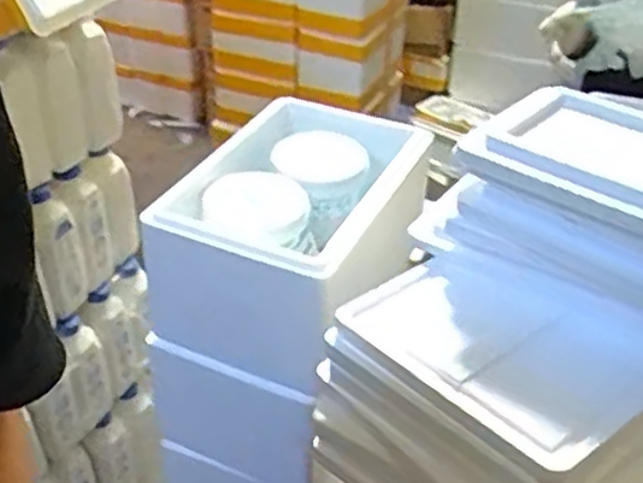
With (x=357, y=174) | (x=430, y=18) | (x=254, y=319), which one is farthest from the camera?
(x=430, y=18)

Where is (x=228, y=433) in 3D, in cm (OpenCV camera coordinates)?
(-12.4, 25.4, 106.8)

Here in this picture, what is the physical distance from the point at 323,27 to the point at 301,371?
97.0 cm

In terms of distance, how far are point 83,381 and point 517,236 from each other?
0.69 metres

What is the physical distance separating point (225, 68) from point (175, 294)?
1.10 metres

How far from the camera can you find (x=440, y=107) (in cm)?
252.7

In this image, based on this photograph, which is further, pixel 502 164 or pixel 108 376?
pixel 108 376

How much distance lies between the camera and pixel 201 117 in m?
2.56

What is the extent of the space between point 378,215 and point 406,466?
46.1 centimetres

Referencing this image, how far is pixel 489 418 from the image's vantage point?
1.911 feet

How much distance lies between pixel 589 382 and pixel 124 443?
31.27 inches

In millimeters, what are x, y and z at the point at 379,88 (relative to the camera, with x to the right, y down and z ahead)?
(149, -390, 2064)

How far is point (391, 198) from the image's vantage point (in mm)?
1043

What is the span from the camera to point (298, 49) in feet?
5.62

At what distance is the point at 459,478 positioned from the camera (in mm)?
607

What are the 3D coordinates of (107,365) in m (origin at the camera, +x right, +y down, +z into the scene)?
(-0.316, 0.183, 1.180)

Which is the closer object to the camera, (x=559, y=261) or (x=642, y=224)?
(x=642, y=224)

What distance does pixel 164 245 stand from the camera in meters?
0.88

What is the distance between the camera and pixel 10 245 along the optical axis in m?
0.30

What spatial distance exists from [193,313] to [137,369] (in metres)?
0.40

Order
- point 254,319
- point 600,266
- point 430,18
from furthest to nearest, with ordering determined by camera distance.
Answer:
point 430,18 → point 254,319 → point 600,266

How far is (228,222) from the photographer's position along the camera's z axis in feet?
3.01
